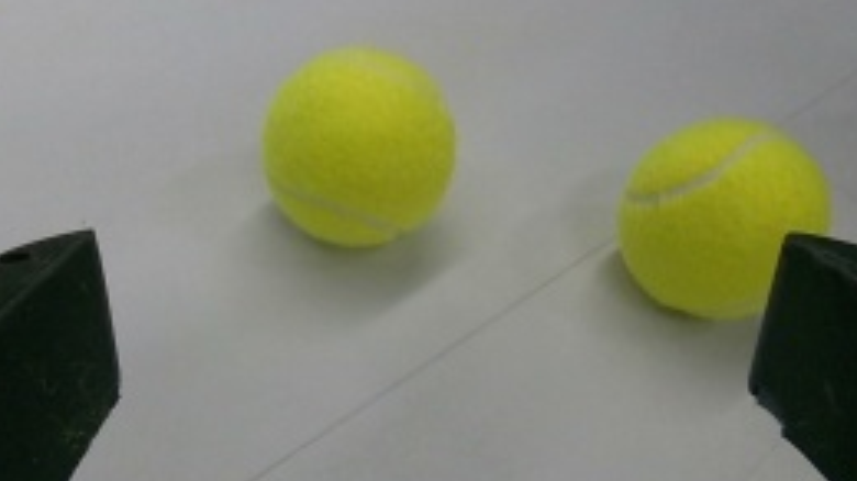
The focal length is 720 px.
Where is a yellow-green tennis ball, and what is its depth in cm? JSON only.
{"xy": [357, 130], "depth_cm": 21.8}
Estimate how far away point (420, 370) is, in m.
0.233
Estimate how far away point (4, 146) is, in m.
0.279
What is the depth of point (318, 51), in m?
0.342
